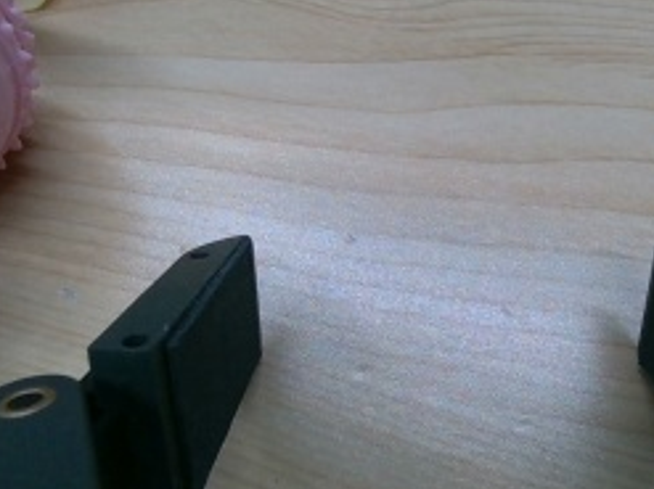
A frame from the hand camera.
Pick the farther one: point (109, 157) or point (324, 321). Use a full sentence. Looking at point (109, 157) and point (324, 321), the one further back is point (109, 157).
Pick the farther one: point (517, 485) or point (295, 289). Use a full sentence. Looking at point (517, 485) and point (295, 289), the one further back is point (295, 289).
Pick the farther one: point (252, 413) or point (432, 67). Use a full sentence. Looking at point (252, 413) and point (432, 67), the one further back is point (432, 67).
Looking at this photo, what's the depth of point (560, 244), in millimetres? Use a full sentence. The distance between the lens and point (560, 244) is 107 mm.
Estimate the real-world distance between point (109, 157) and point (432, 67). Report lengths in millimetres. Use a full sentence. distance from point (109, 157) to point (432, 67) is roughly 75 mm
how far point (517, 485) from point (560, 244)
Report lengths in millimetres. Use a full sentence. As the crow flies, point (517, 485) to point (560, 244) is 46 mm.
